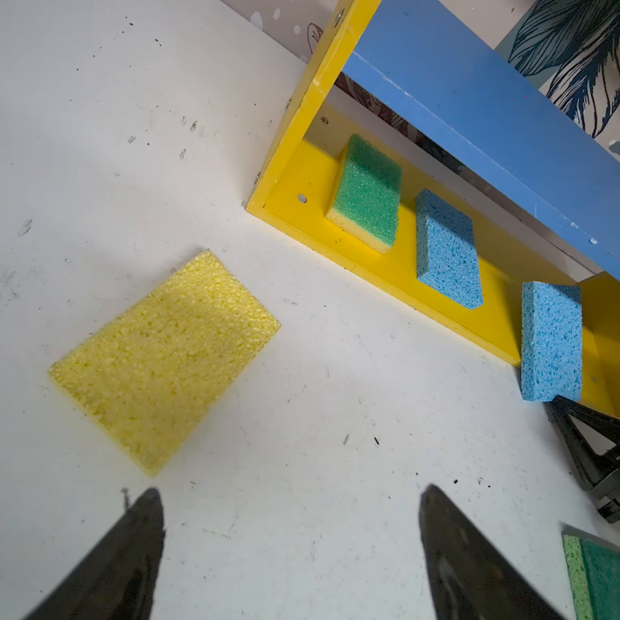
- Sideways adjustment for the blue sponge located at x=448, y=269 (metres)? No need to be exact.
- 0.17 meters right.
- Sideways adjustment for the green-topped foam sponge located at x=610, y=592 (metres)? No need to be exact.
- 0.27 meters right.
- Sideways adjustment for the green sponge located at x=362, y=212 (metres)? No need to be exact.
- 0.07 meters right.
- Sideways adjustment for the yellow sponge located at x=149, y=373 (metres)? No need to be exact.
- 0.08 meters left.
- How far ahead along the tool axis is the green sponge located at x=362, y=212 from the TCP (metres)? No need to be exact.
- 0.26 meters.
- Given the gripper's current pointing direction, how far ahead of the fingertips is the green-topped foam sponge located at x=610, y=592 (metres)? No need to be exact.
- 0.09 meters.
